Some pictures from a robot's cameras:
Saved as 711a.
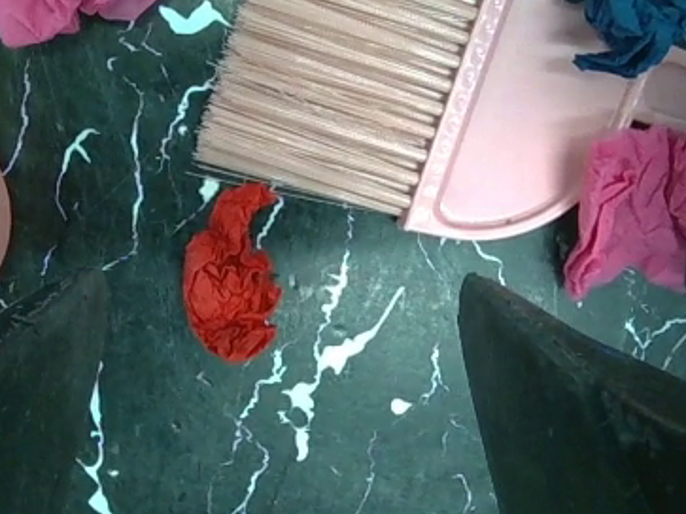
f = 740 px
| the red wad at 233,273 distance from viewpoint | 0.205 m |
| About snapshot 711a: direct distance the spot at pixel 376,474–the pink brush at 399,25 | 0.140 m |
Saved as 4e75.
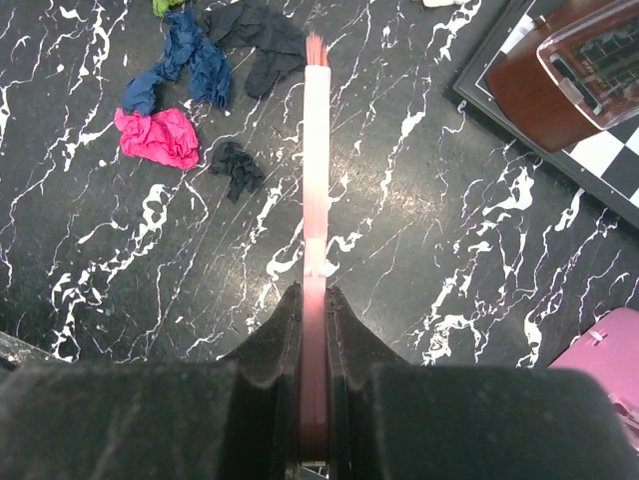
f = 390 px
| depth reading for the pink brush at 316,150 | 0.125 m |
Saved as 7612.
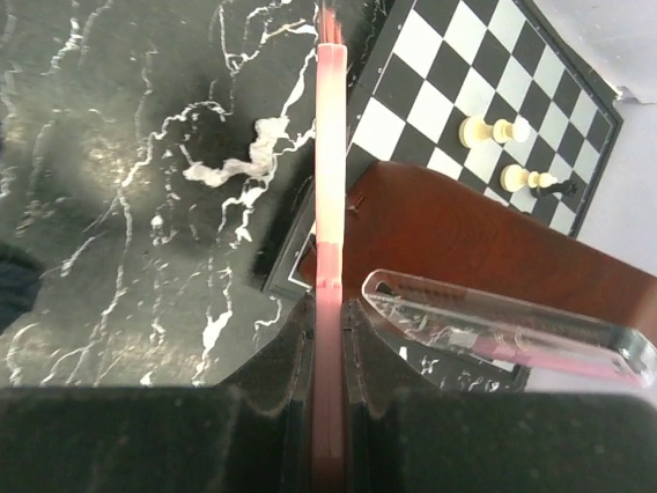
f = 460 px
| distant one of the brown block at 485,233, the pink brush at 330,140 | the brown block |
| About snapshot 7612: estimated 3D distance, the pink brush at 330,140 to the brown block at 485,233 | 0.135 m |
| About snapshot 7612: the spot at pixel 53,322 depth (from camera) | 0.264 m |
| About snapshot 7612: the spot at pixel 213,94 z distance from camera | 0.287 m |
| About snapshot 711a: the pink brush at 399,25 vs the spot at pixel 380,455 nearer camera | the pink brush at 399,25 |
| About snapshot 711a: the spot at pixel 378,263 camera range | 0.224 m |
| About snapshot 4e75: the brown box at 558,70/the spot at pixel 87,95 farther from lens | the spot at pixel 87,95 |
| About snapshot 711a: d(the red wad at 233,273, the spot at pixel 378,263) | 0.045 m |
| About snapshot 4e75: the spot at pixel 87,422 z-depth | 0.030 m |
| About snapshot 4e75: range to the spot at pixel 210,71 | 0.339 m |
